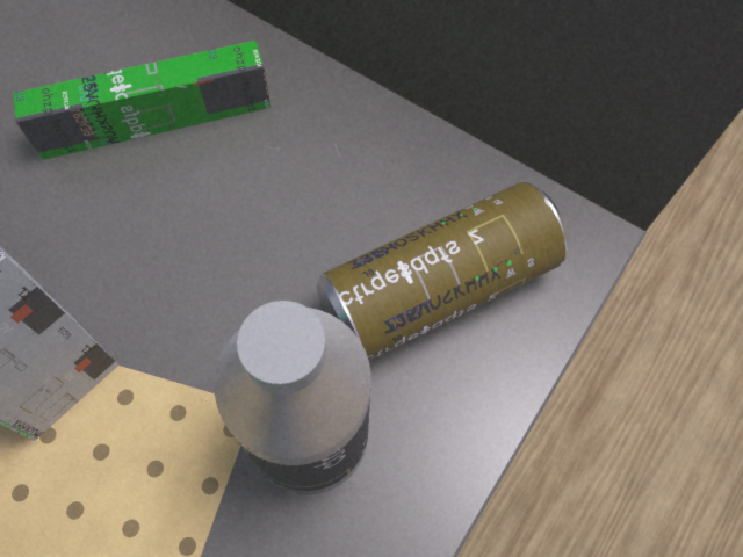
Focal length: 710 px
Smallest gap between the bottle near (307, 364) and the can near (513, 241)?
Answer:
1 cm
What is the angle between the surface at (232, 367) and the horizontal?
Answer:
59°
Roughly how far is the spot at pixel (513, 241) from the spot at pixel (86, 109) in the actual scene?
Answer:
26 cm
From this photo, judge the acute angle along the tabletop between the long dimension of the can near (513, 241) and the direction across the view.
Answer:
28°
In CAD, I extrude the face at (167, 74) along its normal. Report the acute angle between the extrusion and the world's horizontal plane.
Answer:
90°
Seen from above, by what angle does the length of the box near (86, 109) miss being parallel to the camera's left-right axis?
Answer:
17°
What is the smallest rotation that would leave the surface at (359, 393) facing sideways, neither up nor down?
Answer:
31°
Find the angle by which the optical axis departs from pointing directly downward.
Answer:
24°
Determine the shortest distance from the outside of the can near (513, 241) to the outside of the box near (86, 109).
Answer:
14 cm
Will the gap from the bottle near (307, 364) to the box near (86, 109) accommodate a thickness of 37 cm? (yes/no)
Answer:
no
